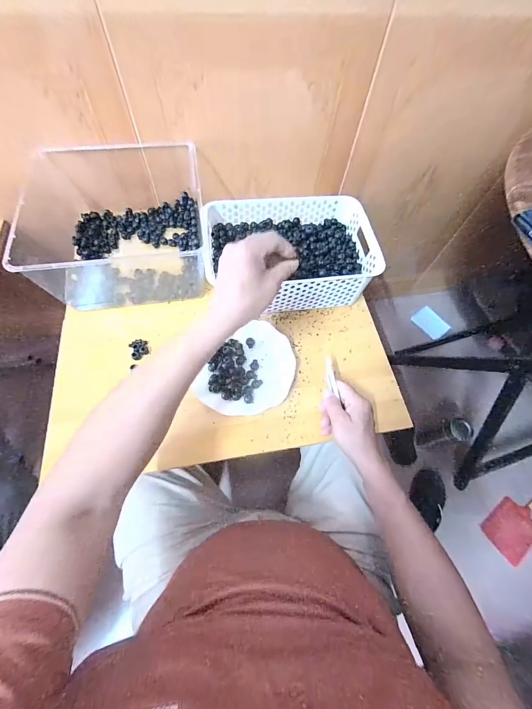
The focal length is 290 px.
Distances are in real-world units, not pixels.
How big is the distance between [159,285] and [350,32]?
1.831 feet

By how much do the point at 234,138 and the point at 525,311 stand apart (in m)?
1.116

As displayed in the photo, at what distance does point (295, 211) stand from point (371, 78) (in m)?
0.268

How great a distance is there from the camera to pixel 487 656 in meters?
0.311

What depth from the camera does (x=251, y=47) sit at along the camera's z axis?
1.720ft

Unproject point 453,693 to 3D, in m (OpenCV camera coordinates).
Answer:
(0.194, 0.351, 0.304)

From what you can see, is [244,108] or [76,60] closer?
[76,60]

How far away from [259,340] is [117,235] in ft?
1.345

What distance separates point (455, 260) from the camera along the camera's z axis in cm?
110.3

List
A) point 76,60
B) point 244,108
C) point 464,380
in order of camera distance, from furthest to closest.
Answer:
point 464,380
point 244,108
point 76,60

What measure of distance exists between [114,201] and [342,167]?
0.534 meters

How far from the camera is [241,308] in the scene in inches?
13.00

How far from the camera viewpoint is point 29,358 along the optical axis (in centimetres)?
63.4

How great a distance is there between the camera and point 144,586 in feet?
1.471

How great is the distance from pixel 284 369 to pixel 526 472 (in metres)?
1.015

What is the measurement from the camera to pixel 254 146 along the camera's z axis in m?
0.642

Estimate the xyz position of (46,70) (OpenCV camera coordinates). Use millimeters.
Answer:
(-359, -463, 480)

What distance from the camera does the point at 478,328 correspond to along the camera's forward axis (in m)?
1.149

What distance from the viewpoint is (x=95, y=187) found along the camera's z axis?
642 millimetres

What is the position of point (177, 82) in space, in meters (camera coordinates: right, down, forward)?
(-0.159, -0.489, 0.528)

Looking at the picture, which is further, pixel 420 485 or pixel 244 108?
pixel 420 485

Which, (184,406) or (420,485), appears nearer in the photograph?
(184,406)

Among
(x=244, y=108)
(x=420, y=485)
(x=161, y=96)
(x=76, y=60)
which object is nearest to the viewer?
(x=76, y=60)
